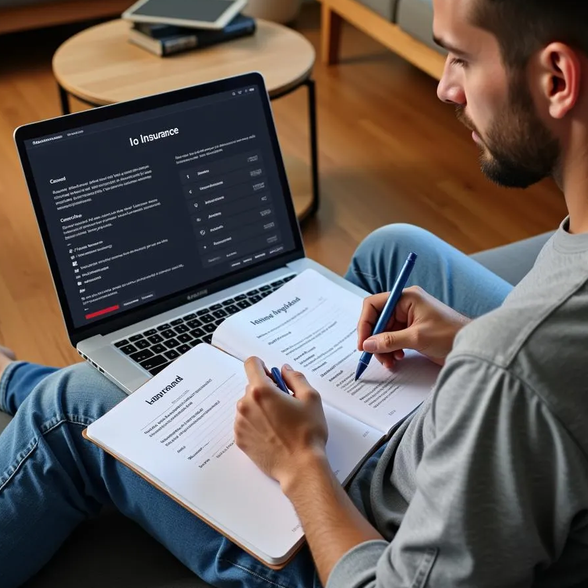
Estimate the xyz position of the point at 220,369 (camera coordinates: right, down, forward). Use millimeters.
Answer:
(-98, 102, 1097)

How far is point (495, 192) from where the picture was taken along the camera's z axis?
2794mm

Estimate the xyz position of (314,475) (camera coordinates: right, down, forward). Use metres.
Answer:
(0.02, 0.20, 0.90)

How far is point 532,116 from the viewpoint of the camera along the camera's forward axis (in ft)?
2.55

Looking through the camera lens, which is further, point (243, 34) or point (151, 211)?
point (243, 34)

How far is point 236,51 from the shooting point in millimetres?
2513

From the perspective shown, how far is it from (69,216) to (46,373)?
17.5 inches

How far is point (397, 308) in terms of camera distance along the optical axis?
1.15 meters

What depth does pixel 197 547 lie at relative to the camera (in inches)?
39.7

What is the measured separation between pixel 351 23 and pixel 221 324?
288 centimetres

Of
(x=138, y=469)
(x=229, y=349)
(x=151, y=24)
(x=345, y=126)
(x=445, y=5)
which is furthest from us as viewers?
(x=345, y=126)

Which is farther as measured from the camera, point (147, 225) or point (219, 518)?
point (147, 225)

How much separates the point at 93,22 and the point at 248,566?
3.57 m

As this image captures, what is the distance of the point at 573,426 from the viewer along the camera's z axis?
655 mm

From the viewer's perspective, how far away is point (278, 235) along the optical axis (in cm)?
139

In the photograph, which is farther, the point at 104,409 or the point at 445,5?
the point at 104,409

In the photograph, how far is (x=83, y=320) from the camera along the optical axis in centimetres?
122

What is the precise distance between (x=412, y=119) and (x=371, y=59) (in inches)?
24.8

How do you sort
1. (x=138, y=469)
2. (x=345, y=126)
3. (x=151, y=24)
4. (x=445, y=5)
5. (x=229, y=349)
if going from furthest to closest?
(x=345, y=126), (x=151, y=24), (x=229, y=349), (x=138, y=469), (x=445, y=5)

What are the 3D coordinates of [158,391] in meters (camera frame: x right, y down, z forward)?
(-0.17, 0.13, 1.06)

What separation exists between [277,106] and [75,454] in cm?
239

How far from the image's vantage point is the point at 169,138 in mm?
1277

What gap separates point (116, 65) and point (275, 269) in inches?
50.5
